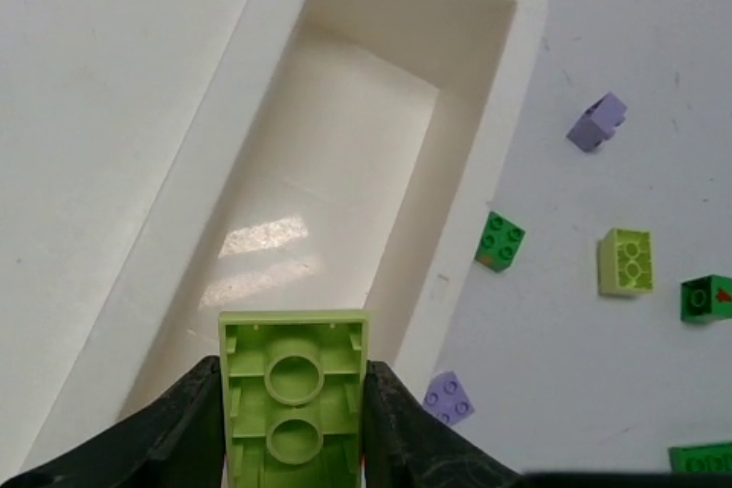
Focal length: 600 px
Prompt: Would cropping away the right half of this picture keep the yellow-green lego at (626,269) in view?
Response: no

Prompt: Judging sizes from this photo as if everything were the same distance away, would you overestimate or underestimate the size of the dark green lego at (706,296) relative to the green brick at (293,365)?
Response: underestimate

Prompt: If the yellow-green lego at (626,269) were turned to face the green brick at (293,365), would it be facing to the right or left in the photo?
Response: left

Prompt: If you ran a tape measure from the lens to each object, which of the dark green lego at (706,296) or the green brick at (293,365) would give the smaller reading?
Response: the green brick

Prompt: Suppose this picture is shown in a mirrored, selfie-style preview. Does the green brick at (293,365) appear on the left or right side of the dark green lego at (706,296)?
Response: right

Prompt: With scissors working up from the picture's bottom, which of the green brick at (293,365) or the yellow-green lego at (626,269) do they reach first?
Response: the green brick

